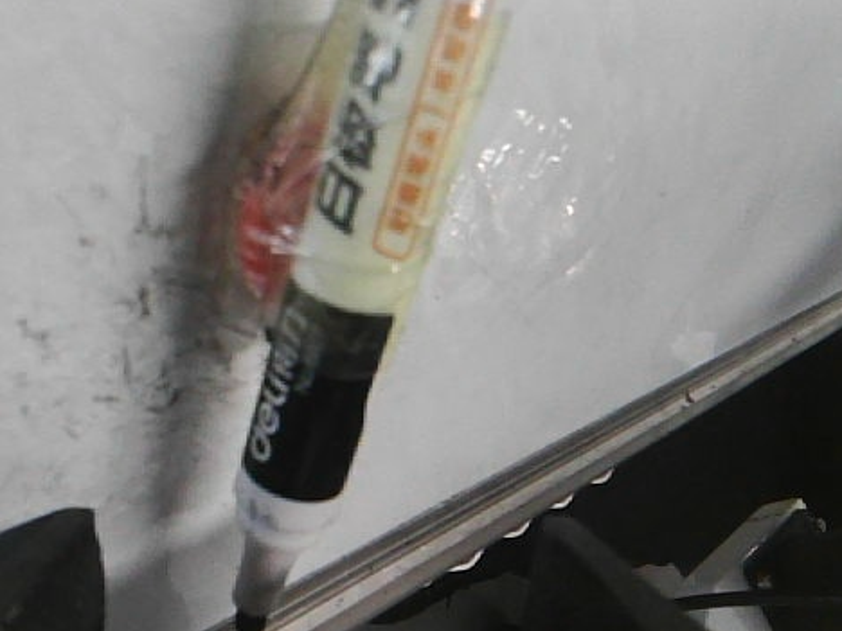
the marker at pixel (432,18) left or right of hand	right
